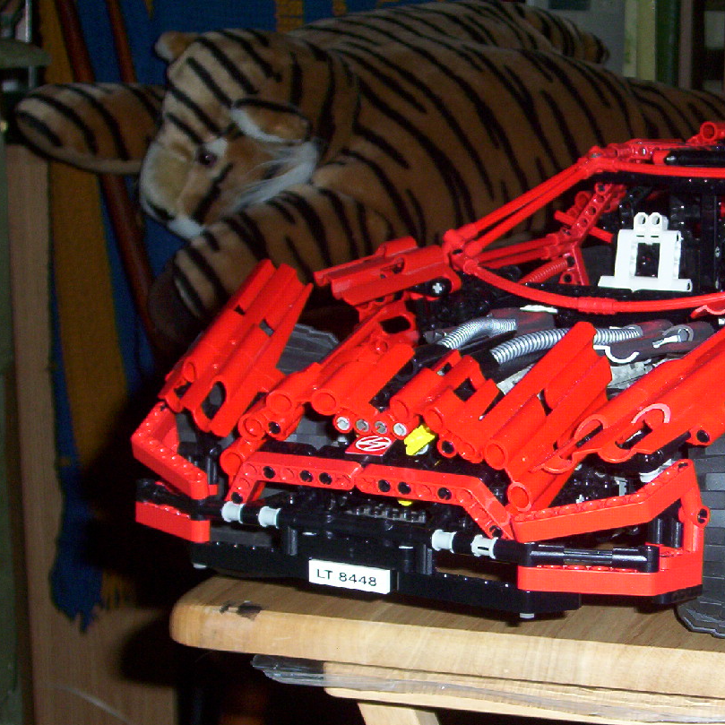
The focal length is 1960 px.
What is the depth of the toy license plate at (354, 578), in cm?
69.1
